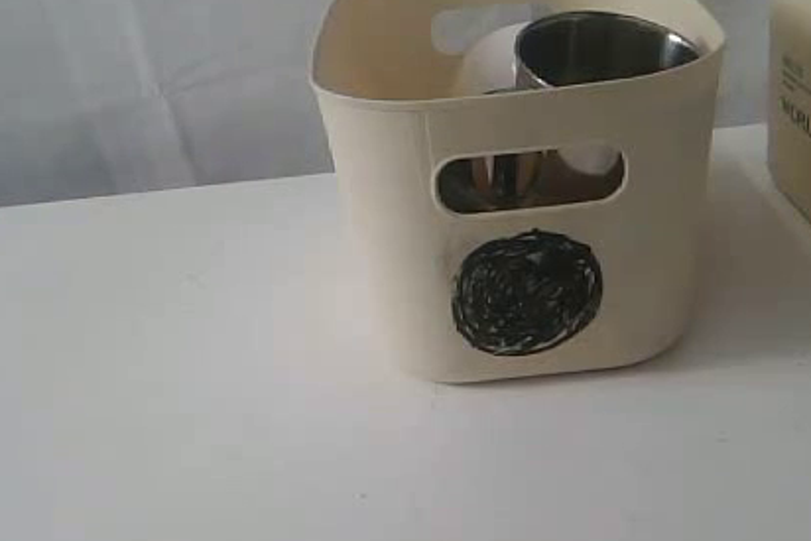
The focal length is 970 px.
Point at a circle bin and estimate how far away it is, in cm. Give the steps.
Location: (522, 296)
Edges: (340, 187), (708, 146)
Span in the image = sqrt((708 - 340)**2 + (187 - 146)**2) = 370 px
True span ~ 15.1 cm
Depth = focal length * true span / span in the image = 970 * 15.1 / 370 = 39.6 cm
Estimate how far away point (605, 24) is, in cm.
49.1
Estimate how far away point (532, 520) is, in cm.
39.5
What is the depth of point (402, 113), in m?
0.359
